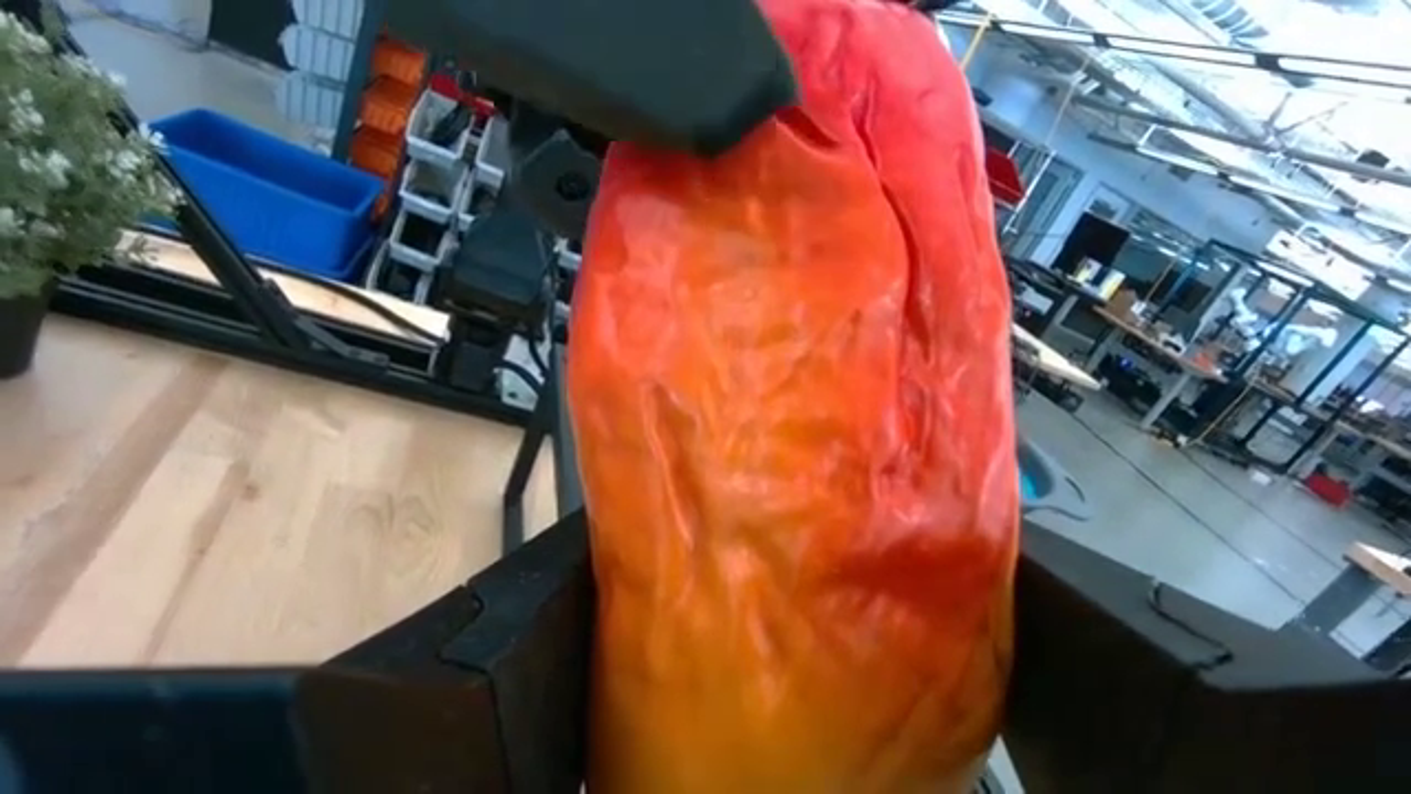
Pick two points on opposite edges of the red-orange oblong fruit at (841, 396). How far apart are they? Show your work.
Physical size ≈ 4.9 cm
Endpoints: (569, 396), (1010, 396)
Apparent size = 1010 - 569 = 441 px
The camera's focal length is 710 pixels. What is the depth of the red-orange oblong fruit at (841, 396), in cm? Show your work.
Distance = focal length * physical size / apparent size = 710 * 4.9 / 441 = 7.9 cm
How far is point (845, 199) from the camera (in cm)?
7.4
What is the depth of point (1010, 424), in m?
0.08
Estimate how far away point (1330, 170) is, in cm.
472.0
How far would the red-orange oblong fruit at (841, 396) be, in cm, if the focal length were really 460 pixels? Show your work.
Distance = focal length * physical size / apparent size = 460 * 4.9 / 441 = 5.1 cm
